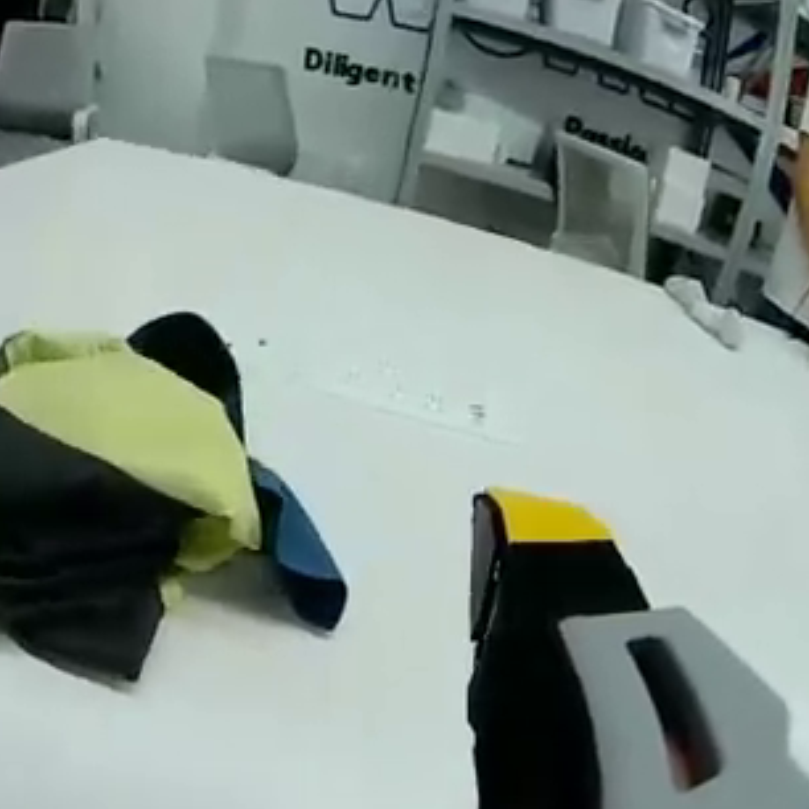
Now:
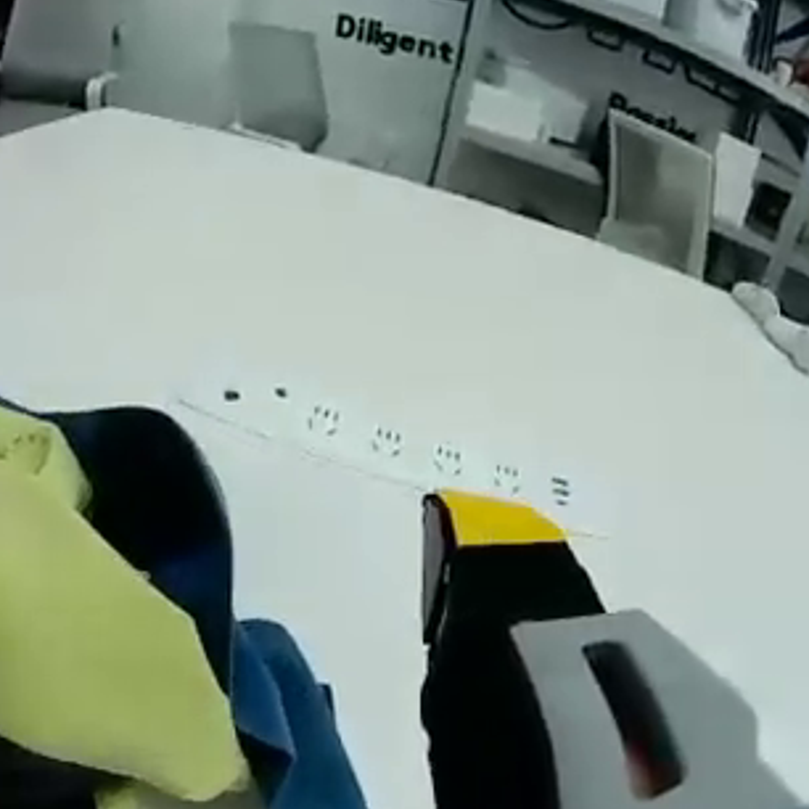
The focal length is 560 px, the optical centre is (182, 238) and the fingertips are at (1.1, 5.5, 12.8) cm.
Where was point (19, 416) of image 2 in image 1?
[91, 337]
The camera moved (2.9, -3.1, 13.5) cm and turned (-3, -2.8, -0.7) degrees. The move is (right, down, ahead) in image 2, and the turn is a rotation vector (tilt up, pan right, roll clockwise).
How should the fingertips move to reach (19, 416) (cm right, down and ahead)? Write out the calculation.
Same point in image 1: (91, 337)
Lens distortion: too large to triangulate
Depth ≈ 22.8 cm
Right of the camera ≈ -7.1 cm
Down from the camera ≈ 7.7 cm
From the fingertips = (right, down, depth) − fingertips = (-7.1, 7.7, 22.8) − (1.1, 5.5, 12.8) = (-8.2, 2.2, 10.0) cm
If I closed now, would that point be between the fingertips? no
